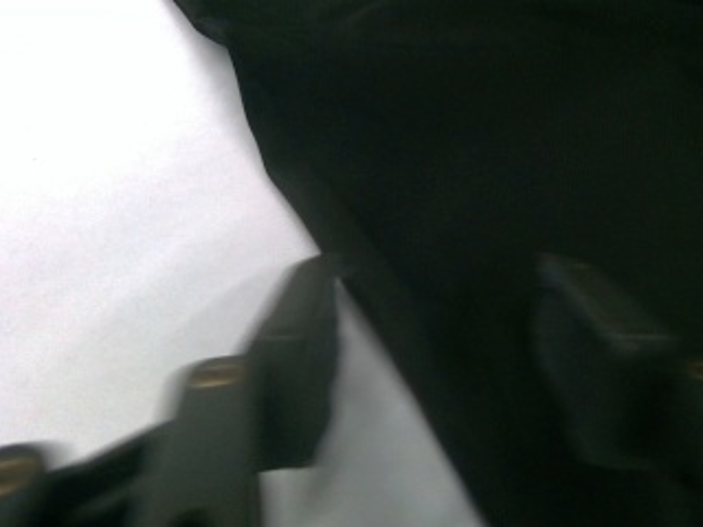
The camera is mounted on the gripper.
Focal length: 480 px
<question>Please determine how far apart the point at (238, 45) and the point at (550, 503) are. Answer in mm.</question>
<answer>About 132 mm apart.</answer>
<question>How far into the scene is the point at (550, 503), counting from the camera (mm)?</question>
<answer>About 84 mm.</answer>
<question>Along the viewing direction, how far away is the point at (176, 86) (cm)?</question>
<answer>14.2 cm, roughly.</answer>
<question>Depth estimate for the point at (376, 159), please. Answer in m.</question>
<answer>I'd say 0.113 m.</answer>
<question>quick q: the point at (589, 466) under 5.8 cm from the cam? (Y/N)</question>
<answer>N.</answer>
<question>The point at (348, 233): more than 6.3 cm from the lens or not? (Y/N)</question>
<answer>Y.</answer>
